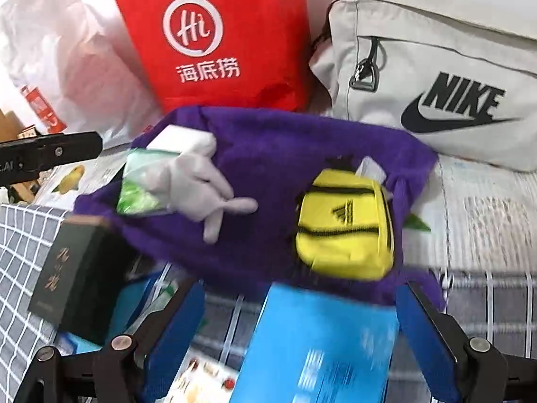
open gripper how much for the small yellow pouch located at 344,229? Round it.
Around 7 cm.
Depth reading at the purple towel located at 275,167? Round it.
Around 33 cm.
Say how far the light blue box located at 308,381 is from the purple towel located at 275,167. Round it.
Around 24 cm.
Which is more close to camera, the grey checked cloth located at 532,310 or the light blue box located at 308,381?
The light blue box.
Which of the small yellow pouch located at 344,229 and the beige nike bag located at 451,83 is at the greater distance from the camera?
The beige nike bag.
